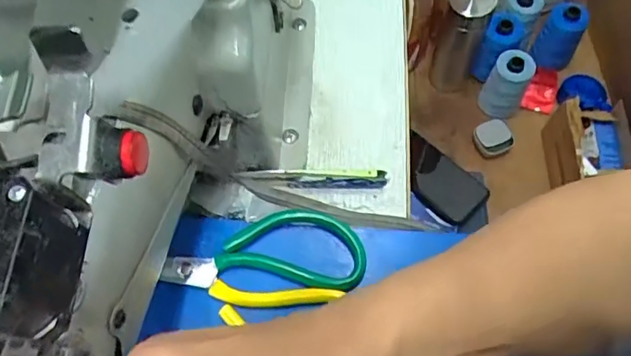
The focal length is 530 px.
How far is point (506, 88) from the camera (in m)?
0.800
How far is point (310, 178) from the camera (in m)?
0.415
